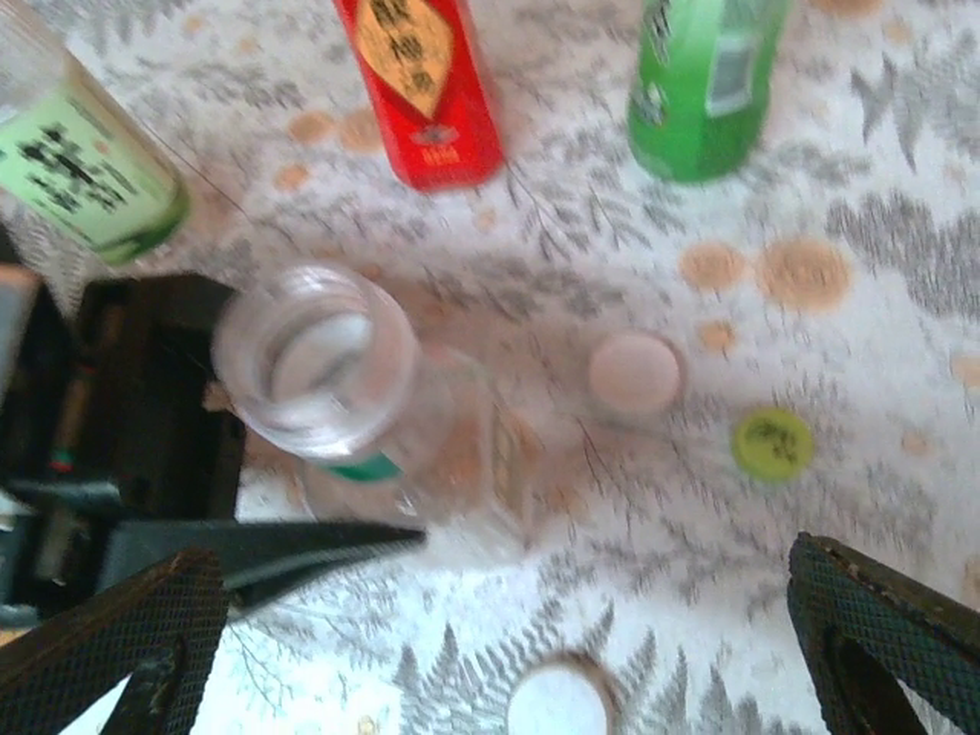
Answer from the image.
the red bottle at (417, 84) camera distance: 26.4 cm.
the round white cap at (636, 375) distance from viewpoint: 26.3 cm.
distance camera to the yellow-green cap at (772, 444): 24.2 cm.
